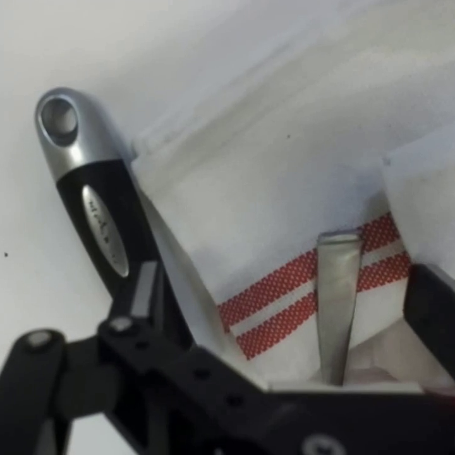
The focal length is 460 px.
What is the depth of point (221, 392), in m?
0.086
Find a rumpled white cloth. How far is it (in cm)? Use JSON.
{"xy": [259, 202], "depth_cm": 17.1}
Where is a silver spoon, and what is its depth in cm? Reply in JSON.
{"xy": [337, 303], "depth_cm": 16.9}
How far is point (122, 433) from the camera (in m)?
0.111
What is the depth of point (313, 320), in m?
0.173
